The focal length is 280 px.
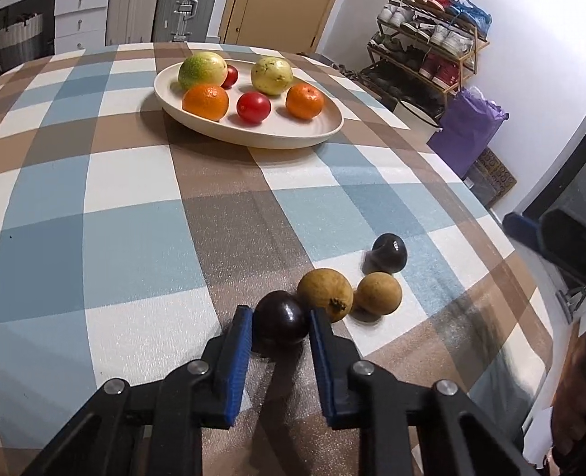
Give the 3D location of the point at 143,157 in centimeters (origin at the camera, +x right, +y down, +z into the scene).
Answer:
(-10.8, -6.0, 17.5)

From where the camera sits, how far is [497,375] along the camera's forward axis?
0.16 meters

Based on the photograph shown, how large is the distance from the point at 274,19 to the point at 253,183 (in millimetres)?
2327

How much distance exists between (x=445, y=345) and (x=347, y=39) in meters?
2.44

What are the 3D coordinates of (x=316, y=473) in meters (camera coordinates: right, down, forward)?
(0.012, 0.103, 0.090)

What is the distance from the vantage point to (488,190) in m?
1.18

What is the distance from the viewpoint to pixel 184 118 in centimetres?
18.6

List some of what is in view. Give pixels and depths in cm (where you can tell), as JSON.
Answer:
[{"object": "dark plum", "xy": [281, 324], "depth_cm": 11.0}, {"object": "cream oval plate", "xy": [288, 133]}, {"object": "purple bag", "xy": [467, 129], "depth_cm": 105.7}, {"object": "shoe rack", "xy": [429, 45], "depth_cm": 108.6}]

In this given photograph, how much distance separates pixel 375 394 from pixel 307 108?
26.5 cm

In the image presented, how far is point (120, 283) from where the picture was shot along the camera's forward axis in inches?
4.59

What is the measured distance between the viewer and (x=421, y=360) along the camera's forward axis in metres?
0.15

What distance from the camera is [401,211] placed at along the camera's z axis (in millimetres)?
239

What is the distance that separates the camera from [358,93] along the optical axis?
0.45 metres

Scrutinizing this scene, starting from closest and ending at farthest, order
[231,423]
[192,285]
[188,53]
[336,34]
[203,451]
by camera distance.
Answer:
[231,423], [203,451], [192,285], [188,53], [336,34]

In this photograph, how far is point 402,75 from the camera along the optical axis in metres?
1.41

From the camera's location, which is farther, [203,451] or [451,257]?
[451,257]

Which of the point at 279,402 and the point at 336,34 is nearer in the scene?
the point at 279,402

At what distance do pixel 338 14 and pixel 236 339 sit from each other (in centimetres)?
268.9
